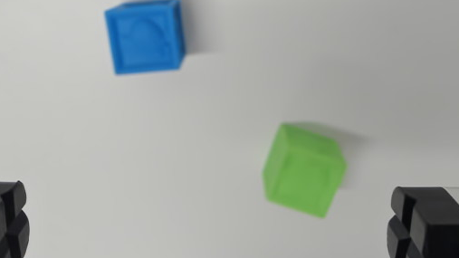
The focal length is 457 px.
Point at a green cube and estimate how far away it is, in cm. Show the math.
Position in the image: (304, 170)
Opposite edges: (289, 209), (317, 133)
Span in the image = √((317 − 289)² + (209 − 133)²) = 81 px
Physical span ≈ 7.5 cm
Distance from the camera = focal length × physical span / span in the image = 457 × 7.5 / 81 = 42.3 cm
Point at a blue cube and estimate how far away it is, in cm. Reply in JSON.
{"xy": [147, 35], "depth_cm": 36.9}
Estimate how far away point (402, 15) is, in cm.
40.5
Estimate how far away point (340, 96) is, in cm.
42.5
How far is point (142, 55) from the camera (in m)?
0.374
